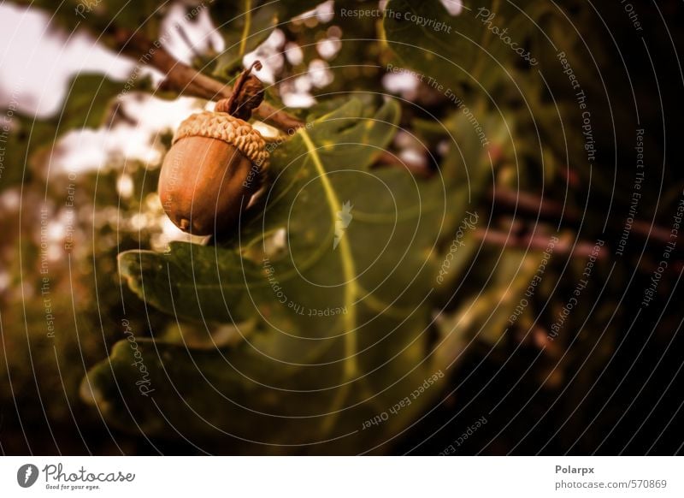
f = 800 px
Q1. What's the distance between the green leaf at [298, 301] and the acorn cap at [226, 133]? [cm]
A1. 4

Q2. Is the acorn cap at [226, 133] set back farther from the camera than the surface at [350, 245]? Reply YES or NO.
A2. NO

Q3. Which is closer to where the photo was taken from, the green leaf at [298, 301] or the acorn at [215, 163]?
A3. acorn

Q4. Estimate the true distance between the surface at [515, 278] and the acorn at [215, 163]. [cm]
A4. 7

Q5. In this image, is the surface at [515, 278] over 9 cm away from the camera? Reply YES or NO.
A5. YES

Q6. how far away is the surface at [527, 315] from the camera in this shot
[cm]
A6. 18

